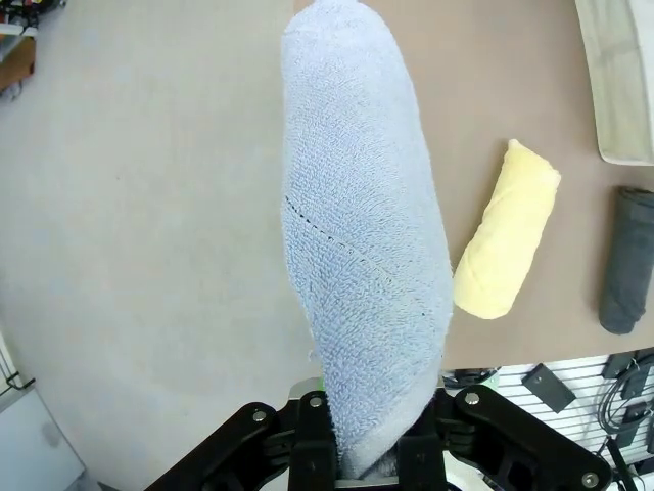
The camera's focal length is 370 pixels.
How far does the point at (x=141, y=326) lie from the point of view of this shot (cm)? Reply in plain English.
The point at (x=141, y=326) is at a depth of 181.6 centimeters.
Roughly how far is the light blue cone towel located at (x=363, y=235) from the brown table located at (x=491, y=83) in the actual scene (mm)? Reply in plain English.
The 3D distance between the light blue cone towel located at (x=363, y=235) and the brown table located at (x=491, y=83) comes to 421 millimeters.
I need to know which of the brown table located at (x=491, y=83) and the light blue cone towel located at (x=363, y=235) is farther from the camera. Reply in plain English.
Of the brown table located at (x=491, y=83) and the light blue cone towel located at (x=363, y=235), the more remote from the camera is the brown table.
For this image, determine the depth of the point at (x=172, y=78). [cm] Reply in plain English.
From where the picture was taken, the point at (x=172, y=78) is about 136.2 centimeters away.
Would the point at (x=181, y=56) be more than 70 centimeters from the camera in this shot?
yes
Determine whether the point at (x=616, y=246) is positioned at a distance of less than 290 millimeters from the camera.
no
